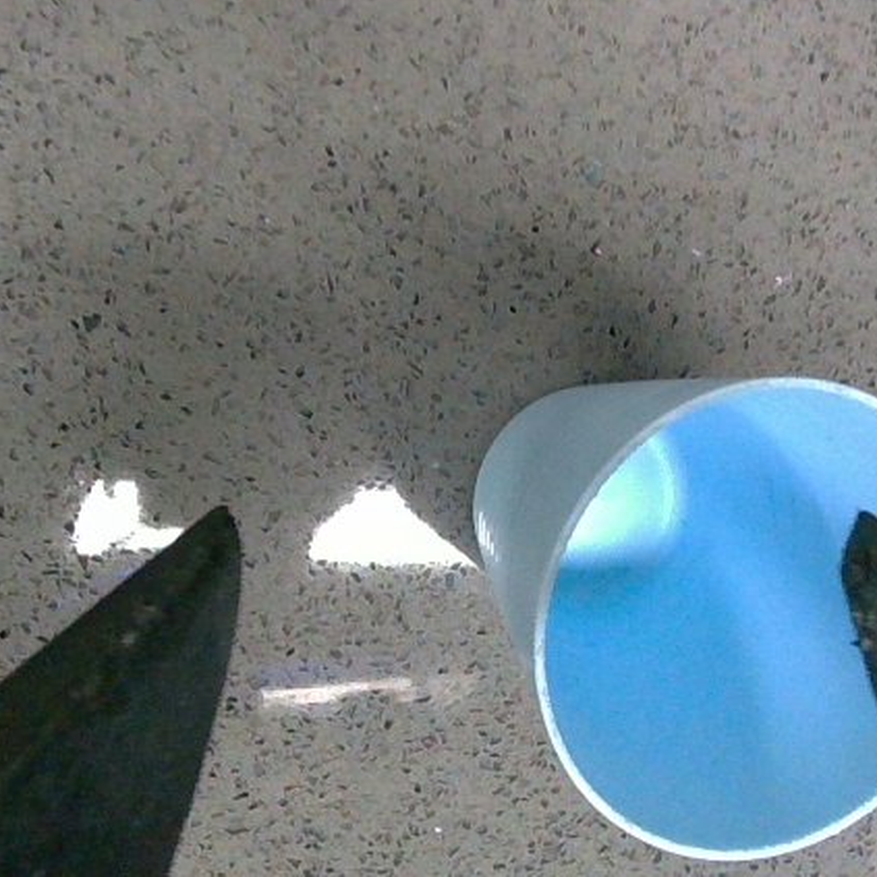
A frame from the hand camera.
For a straight-on approach to the cup near (730, 649), what lateral and vertical repositioning does the gripper need first? Use cm.
=> right 4.4 cm, then down 6.1 cm
What forward advance puts the fingertips level with the cup near (730, 649)? Use cm.
=> 3.9 cm
